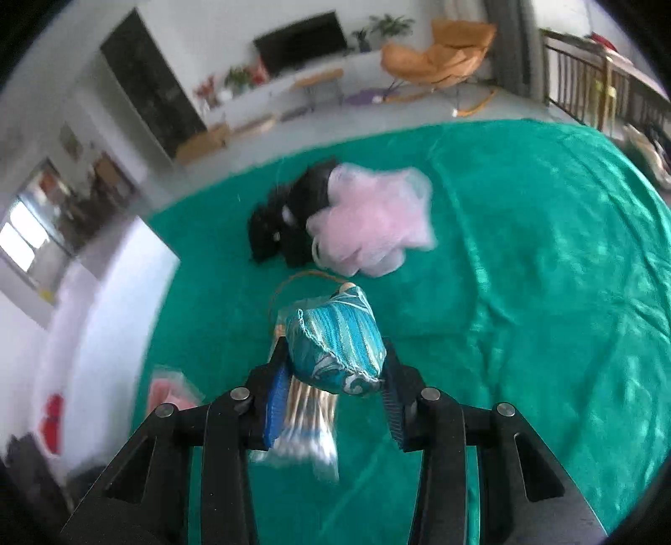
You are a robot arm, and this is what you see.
[INFO] farther one between the point at (188, 134) and the point at (245, 312): point at (188, 134)
[INFO] larger camera distance the point at (139, 110) or the point at (224, 458): point at (139, 110)
[INFO] measured depth of the point at (117, 319) (inches): 10
[INFO] camera range to the point at (398, 486) (inches): 5
[INFO] depth to the point at (378, 494) (inches): 5
[INFO] Euclidean distance the point at (188, 134) to the point at (398, 486) (inches): 141
[INFO] Distance (the point at (139, 110), the point at (378, 494)) (inches): 157
